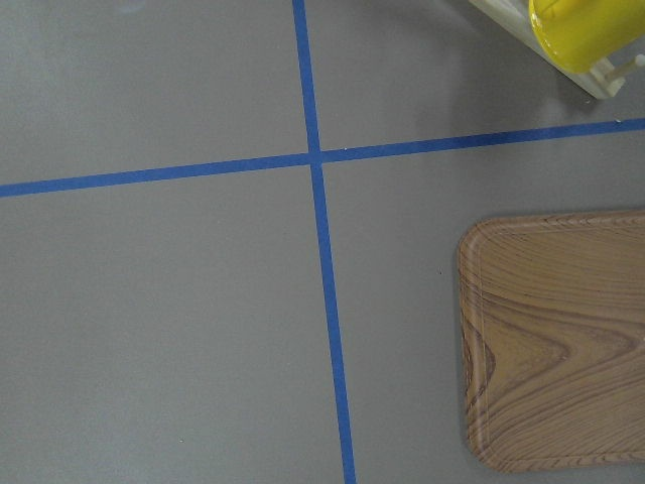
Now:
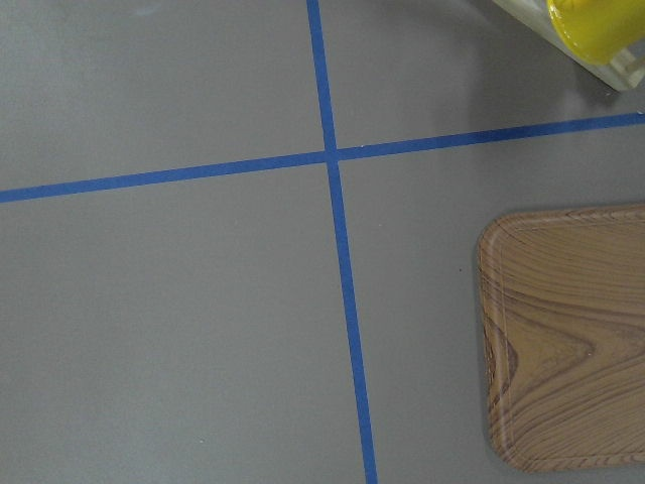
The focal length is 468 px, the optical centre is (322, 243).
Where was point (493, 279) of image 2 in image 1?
[472, 283]
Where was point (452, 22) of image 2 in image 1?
[436, 27]
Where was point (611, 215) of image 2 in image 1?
[588, 221]
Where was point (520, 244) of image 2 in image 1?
[499, 249]
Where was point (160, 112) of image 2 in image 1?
[144, 110]
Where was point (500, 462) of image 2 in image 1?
[476, 462]
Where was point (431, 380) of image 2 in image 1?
[410, 381]
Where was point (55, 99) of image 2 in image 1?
[37, 95]
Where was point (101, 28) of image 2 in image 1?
[84, 24]
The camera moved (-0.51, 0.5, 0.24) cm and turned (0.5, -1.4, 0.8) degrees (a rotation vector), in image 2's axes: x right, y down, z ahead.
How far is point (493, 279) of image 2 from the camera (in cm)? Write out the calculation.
Match in image 1: (472, 283)
Lens distortion: small
Without the rotation = (472, 283) rotated by (-0.5, 1.4, -0.8) degrees = (485, 285)
Parallax in x = 485 - 493 = -8 px, too small to triangulate
Depth by eye: about 39.5 cm
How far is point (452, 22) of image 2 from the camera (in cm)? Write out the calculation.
Match in image 1: (436, 27)
Lens distortion: small
Without the rotation = (436, 27) rotated by (-0.5, 1.4, -0.8) degrees = (445, 29)
Parallax in x = 445 - 452 = -7 px, too small to triangulate
Depth by eye: about 39.5 cm
